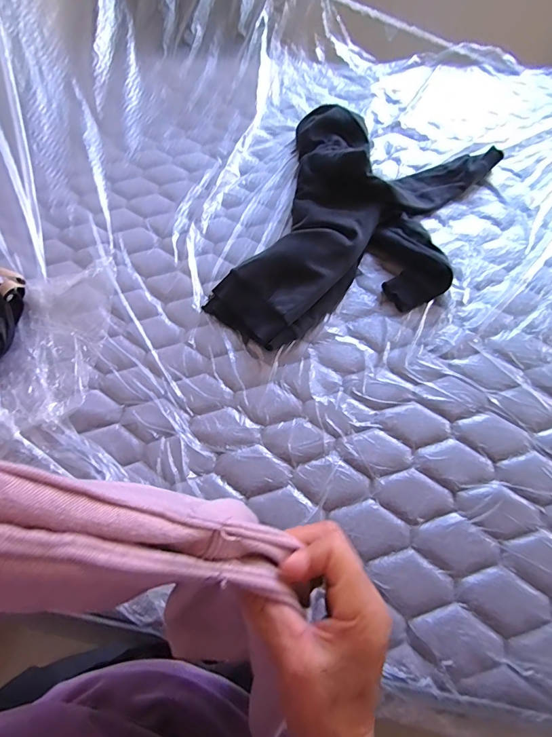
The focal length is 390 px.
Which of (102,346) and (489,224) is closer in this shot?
(102,346)

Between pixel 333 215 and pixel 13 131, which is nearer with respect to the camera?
pixel 333 215

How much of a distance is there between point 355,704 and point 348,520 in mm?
523

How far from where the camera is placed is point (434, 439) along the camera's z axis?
0.759 meters

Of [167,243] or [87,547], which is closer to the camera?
[87,547]

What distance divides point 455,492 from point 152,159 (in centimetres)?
126.5

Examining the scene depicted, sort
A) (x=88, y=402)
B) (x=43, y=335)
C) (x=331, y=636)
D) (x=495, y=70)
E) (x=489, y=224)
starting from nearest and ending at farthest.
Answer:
(x=331, y=636), (x=88, y=402), (x=43, y=335), (x=489, y=224), (x=495, y=70)

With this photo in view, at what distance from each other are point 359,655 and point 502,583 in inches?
23.79

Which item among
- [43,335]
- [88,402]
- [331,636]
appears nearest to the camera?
[331,636]

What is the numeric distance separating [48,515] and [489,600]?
732mm

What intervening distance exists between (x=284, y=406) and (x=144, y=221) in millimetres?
694

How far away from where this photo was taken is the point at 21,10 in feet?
3.929

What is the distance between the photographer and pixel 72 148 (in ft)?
3.854

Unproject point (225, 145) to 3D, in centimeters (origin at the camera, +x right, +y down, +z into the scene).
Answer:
(-16.3, -71.7, 125.8)

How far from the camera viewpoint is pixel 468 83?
4.419 ft

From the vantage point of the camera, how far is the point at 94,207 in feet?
3.681

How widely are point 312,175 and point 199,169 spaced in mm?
396

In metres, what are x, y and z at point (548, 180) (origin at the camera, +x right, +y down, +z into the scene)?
(0.762, -0.527, 1.093)

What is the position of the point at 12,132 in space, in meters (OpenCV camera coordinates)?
(-0.738, -0.660, 1.094)

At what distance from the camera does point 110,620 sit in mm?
638

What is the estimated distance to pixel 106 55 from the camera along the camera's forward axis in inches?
50.28

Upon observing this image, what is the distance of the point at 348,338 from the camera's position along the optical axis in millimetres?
886

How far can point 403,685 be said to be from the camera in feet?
1.948
